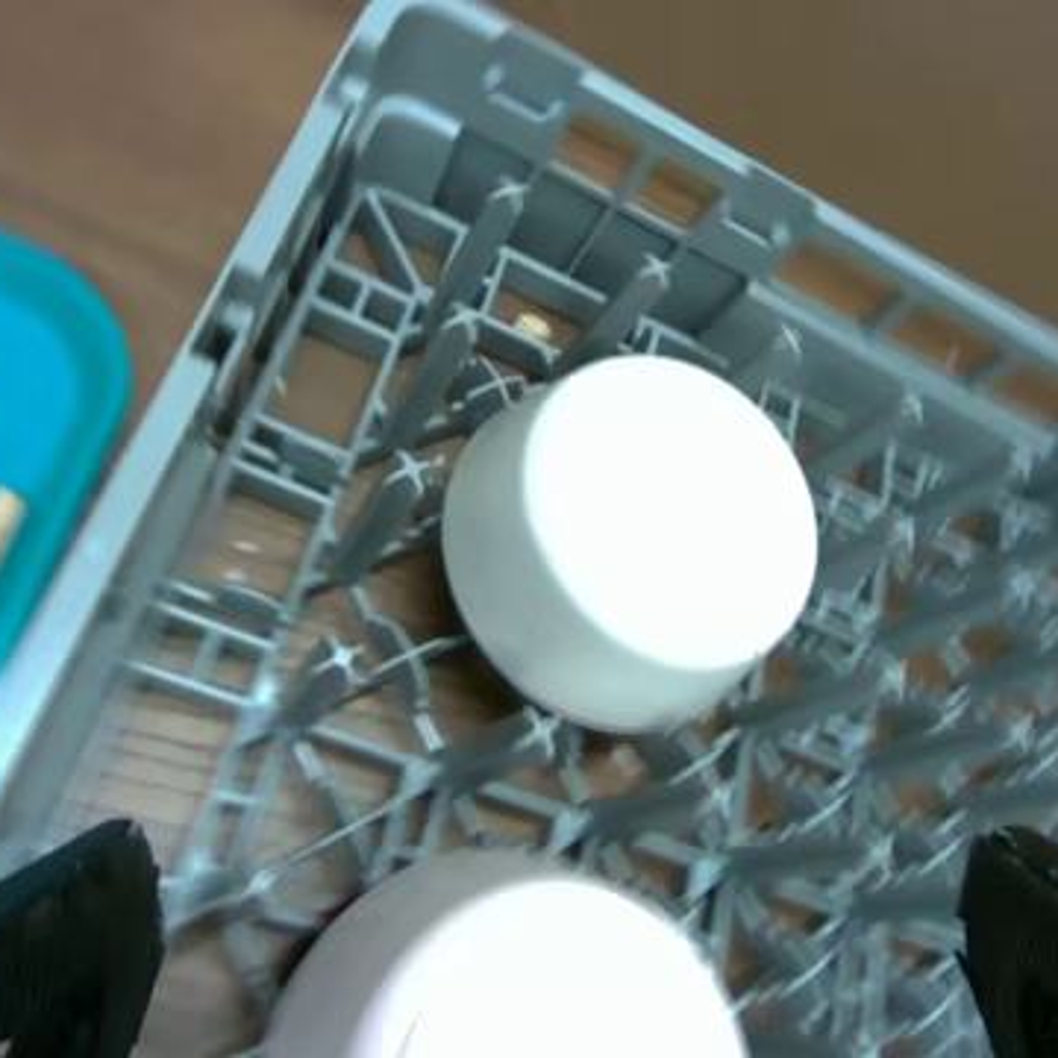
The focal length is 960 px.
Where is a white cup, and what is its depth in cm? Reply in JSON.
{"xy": [633, 530], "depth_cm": 26.1}
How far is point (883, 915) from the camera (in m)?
0.332
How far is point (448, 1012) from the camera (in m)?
0.196
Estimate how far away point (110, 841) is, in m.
0.085
